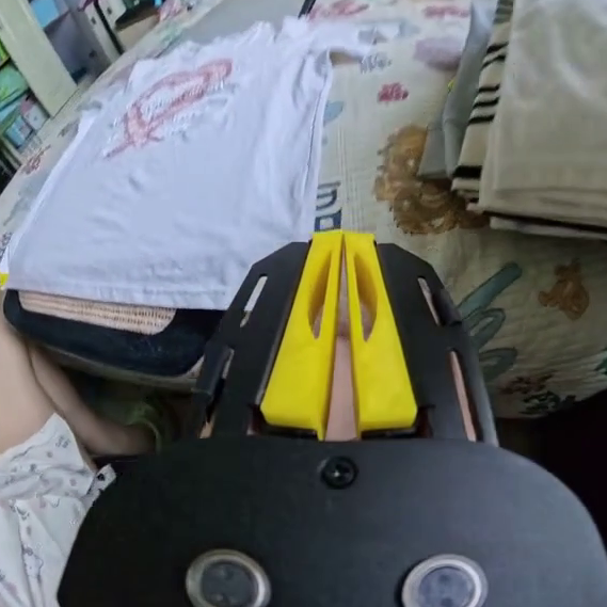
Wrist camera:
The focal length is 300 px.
1. Compute the norm of the vector from the surface at (546, 249) to the surface at (449, 269).
A) 26.2 centimeters
B) 2.5 centimeters
C) 5.5 centimeters
D) 12.0 centimeters
D)
2. From the viewpoint of this shot, is the surface at (546, 249) under 53 centimeters away?
A) No
B) Yes
B)
3. Give an estimate of the distance between the surface at (137, 196) and the surface at (456, 27).
A) 82.4 centimeters
B) 39.8 centimeters
A)
4. From this vantage point, how far off is the surface at (121, 86)?
A) 49.4 centimeters
B) 71.5 centimeters
C) 34.1 centimeters
B)
5. Can you tell how far the surface at (137, 196) is from the camera?
A) 43.6 centimeters
B) 23.6 centimeters
A)
